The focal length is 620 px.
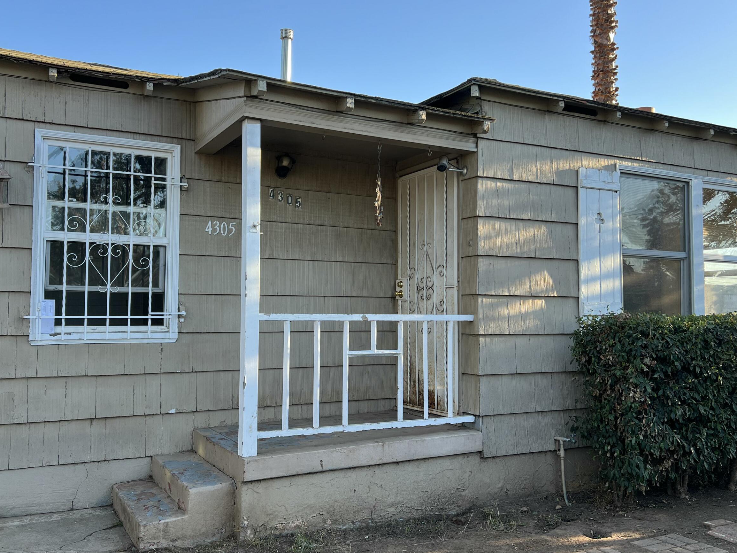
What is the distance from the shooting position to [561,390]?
15.1 feet

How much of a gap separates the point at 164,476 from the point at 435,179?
281cm

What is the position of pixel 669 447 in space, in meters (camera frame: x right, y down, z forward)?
(1.95, 1.11, 4.00)

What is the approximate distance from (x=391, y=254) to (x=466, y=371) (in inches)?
50.8

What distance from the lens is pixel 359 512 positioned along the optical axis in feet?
12.6

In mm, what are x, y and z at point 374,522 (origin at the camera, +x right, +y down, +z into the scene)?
(37, 1528, 3877)

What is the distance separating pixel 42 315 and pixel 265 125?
72.2 inches

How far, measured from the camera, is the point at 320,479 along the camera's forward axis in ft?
12.3

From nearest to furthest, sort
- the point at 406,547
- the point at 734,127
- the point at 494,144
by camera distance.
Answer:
the point at 406,547
the point at 494,144
the point at 734,127

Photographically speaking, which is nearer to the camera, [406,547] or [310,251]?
[406,547]

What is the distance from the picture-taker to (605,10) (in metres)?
8.37

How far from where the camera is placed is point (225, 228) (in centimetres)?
451

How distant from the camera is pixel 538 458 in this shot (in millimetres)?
4497

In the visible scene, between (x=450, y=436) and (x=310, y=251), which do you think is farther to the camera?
(x=310, y=251)

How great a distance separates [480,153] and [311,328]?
6.03 feet

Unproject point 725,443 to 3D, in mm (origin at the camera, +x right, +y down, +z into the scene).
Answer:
(2458, 1152, 4245)

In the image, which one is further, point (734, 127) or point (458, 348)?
point (734, 127)

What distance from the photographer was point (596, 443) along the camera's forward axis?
13.9 ft

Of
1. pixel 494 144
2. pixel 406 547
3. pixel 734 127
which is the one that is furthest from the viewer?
pixel 734 127

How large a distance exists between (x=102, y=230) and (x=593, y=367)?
345cm

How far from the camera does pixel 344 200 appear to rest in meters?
5.03

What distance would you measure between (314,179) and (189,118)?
1.04m

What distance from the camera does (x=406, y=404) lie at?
5076 millimetres
